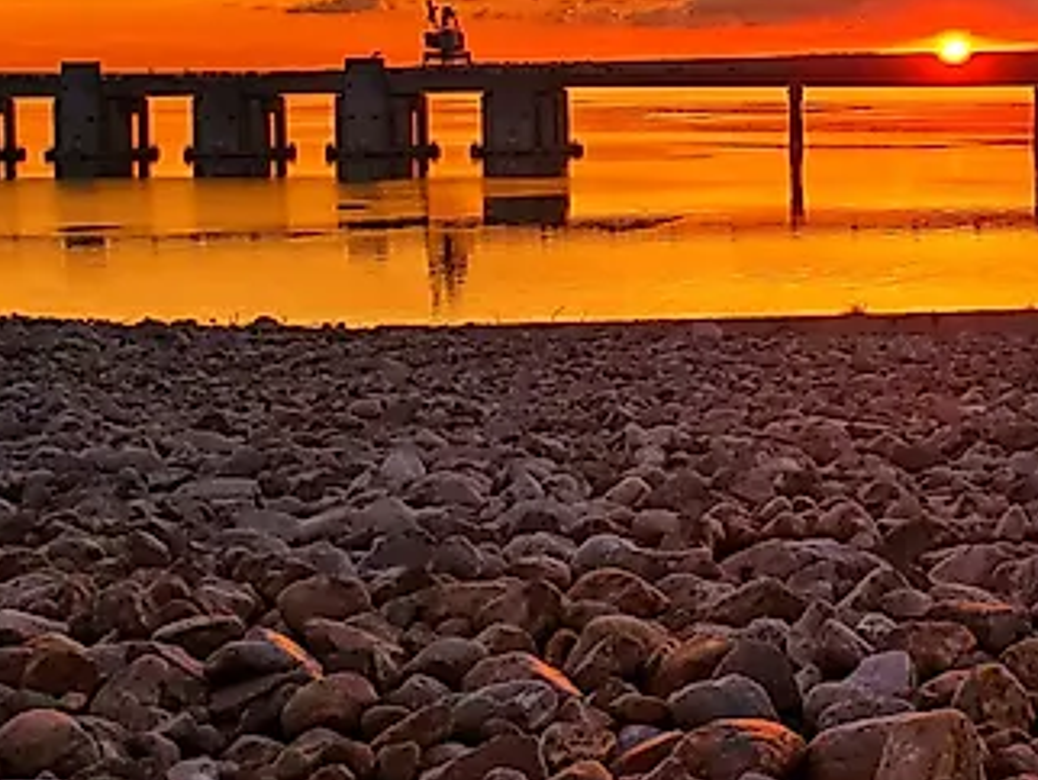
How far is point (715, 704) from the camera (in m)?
3.611
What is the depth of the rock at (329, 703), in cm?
369.9
